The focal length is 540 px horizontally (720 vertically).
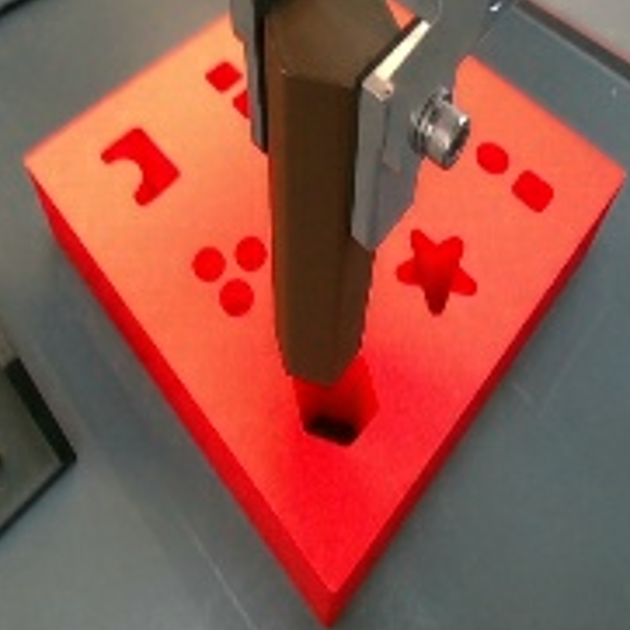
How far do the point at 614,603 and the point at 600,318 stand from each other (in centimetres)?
11.8

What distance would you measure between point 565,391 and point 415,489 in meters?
0.109

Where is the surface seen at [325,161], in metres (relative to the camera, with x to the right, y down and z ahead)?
(0.002, -0.028, 0.131)

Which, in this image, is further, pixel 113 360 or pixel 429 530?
pixel 113 360

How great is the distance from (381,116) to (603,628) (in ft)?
0.703

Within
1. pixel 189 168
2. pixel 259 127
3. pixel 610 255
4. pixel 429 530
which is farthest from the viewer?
pixel 610 255

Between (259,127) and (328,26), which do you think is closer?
(328,26)

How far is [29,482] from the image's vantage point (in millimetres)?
252

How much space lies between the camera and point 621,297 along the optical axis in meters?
0.317

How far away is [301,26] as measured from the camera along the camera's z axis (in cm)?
12.6

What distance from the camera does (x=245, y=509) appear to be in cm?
25.1

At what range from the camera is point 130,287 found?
0.809 ft

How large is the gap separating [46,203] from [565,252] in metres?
0.268

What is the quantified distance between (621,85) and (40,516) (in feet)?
1.419

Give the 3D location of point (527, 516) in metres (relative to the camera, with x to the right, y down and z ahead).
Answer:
(0.100, 0.071, 0.261)

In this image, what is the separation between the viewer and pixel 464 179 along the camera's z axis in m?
0.284

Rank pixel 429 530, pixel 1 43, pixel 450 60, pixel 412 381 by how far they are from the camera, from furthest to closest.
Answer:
1. pixel 1 43
2. pixel 429 530
3. pixel 412 381
4. pixel 450 60

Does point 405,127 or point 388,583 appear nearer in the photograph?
point 405,127

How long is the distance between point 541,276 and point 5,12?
421mm

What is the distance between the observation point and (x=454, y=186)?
282 millimetres

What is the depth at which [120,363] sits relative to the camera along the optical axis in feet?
0.940

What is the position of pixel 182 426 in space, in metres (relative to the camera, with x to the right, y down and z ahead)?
(-0.066, 0.042, 0.273)

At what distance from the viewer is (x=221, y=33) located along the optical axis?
0.330 metres
